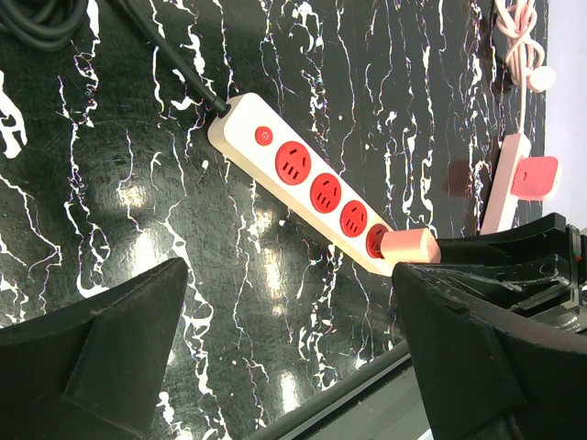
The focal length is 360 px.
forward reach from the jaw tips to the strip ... 14.3 centimeters
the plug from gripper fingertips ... 21.1 centimeters
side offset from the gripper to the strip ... right 1.6 centimeters
